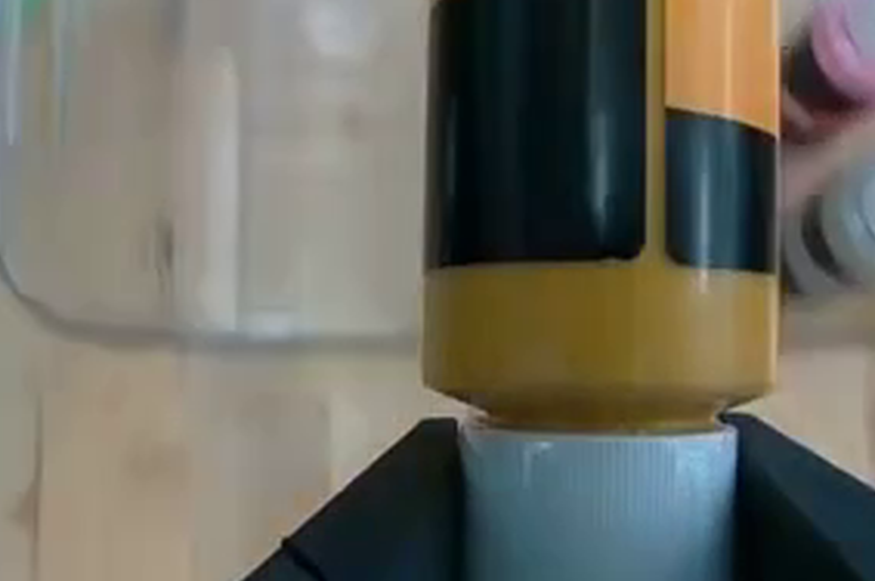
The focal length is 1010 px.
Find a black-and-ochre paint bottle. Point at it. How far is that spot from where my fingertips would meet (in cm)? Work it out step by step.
Where the fingertips would meet: pixel (609, 468), depth ~ 10.9 cm
Black-and-ochre paint bottle: pixel (601, 23), depth ~ 8.7 cm
Ahead = object depth - fingertip depth = 8.7 - 10.9 = -2.2 cm
Right of the fingertips ~ -0.3 cm
Down from the fingertips ~ -4.2 cm
Distance = sqrt(ahead**2 + right**2 + down**2) = sqrt((-2.2)**2 + (-0.3)**2 + (-4.2)**2) = 4.8 cm
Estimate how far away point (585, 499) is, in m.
0.09
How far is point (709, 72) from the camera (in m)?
0.09
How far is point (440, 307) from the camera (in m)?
0.09
